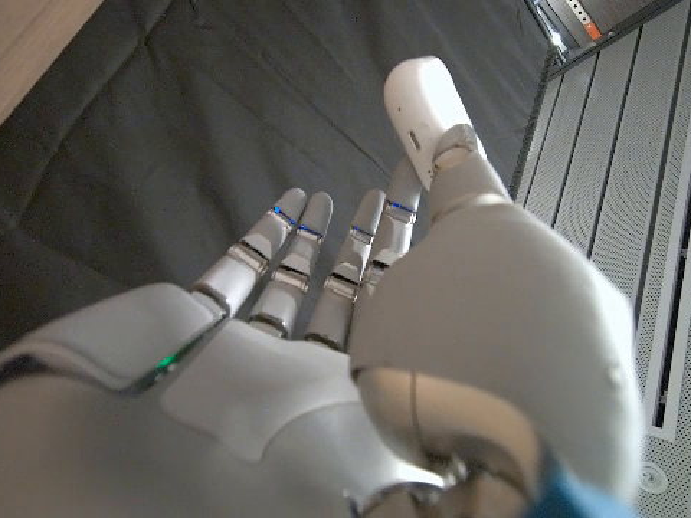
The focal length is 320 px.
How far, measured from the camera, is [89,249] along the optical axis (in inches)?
15.44

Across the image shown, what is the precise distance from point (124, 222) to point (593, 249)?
1648 millimetres

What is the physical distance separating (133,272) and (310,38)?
46.1cm

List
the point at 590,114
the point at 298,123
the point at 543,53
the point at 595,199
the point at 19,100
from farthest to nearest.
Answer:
1. the point at 590,114
2. the point at 595,199
3. the point at 543,53
4. the point at 298,123
5. the point at 19,100

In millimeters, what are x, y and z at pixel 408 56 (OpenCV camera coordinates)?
(133, -396, 693)

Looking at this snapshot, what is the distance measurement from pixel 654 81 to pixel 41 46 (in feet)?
6.86

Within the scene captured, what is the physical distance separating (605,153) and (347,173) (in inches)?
61.52

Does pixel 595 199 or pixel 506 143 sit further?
pixel 595 199

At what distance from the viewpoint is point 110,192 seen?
0.41 m

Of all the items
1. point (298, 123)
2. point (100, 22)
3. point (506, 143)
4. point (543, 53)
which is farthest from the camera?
point (543, 53)

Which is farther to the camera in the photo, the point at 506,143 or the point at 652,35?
the point at 652,35

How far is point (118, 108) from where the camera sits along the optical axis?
0.42 m

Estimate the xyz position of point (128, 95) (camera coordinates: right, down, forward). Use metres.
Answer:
(-0.284, -0.198, 0.425)

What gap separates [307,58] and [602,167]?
1566 millimetres

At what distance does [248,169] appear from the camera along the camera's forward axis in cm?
49.6

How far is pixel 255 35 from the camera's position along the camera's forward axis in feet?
1.71

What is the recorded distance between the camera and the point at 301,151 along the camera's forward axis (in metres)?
0.54

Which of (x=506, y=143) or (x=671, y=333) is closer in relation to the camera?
(x=506, y=143)

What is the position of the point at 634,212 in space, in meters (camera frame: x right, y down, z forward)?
(1.160, -0.172, 1.295)

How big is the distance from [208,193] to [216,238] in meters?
0.06

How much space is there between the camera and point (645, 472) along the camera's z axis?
917 millimetres

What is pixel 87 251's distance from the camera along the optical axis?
1.280 ft

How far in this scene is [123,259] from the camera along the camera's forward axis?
407mm
